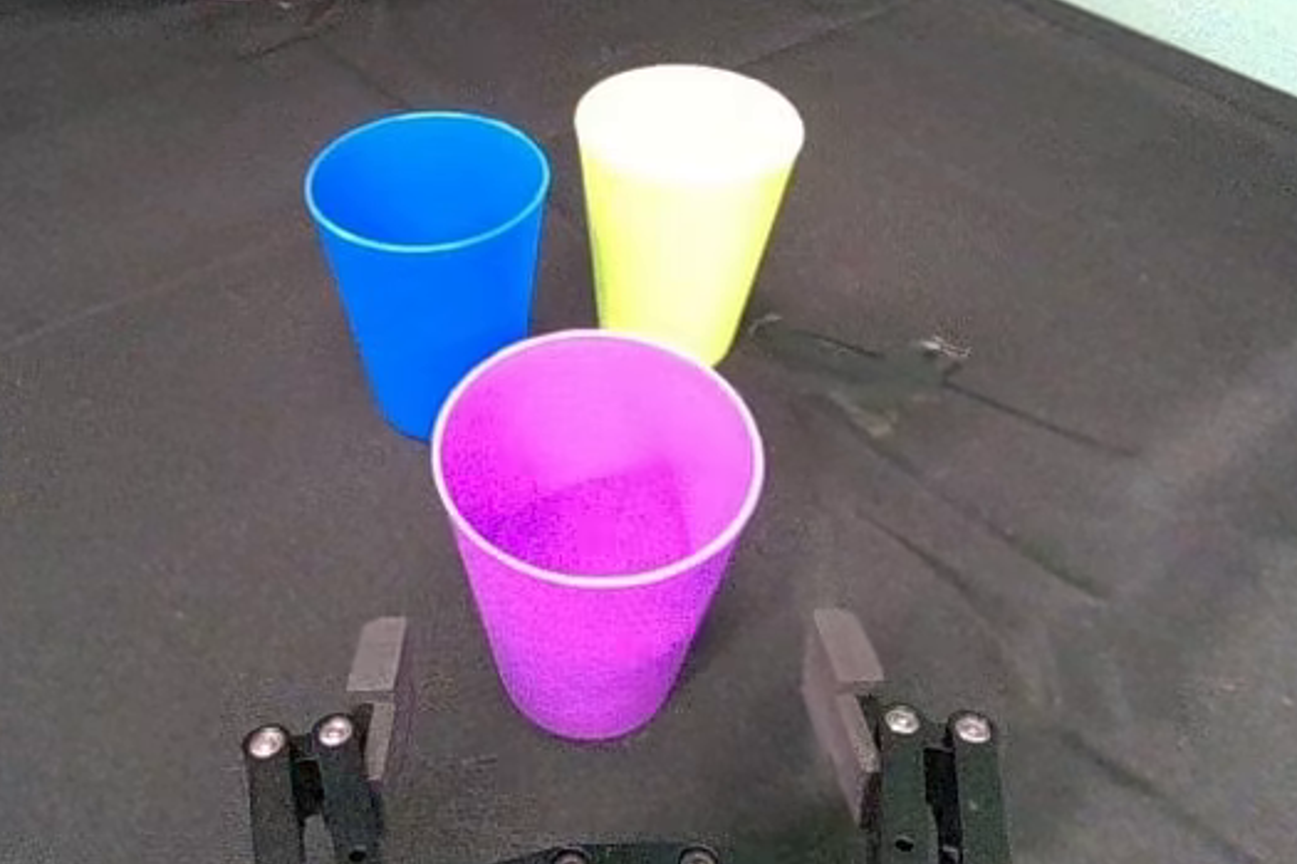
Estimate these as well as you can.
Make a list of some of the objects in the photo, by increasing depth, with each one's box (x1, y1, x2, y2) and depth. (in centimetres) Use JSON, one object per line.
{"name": "purple cup", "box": [431, 329, 765, 740], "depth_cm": 24.2}
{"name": "yellow cup", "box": [574, 64, 804, 364], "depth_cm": 25.2}
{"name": "blue cup", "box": [304, 111, 549, 441], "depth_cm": 29.9}

